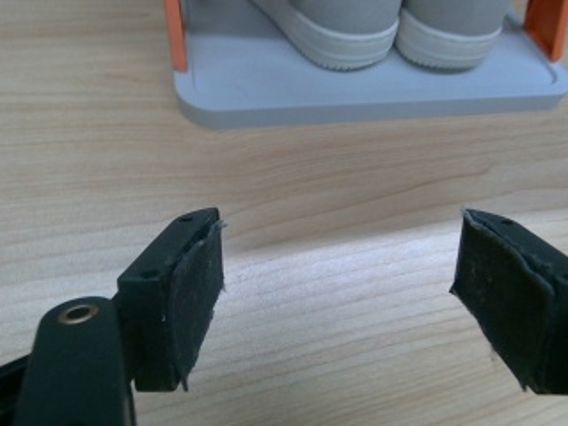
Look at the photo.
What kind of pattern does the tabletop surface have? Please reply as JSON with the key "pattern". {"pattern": "wood grain"}
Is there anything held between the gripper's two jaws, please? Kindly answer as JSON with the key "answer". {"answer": "no"}
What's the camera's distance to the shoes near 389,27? Approx. 20.8 centimetres.
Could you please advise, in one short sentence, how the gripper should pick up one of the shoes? Grip one shoe gently by its sides and lift it straight up, clear of the orange uprights.
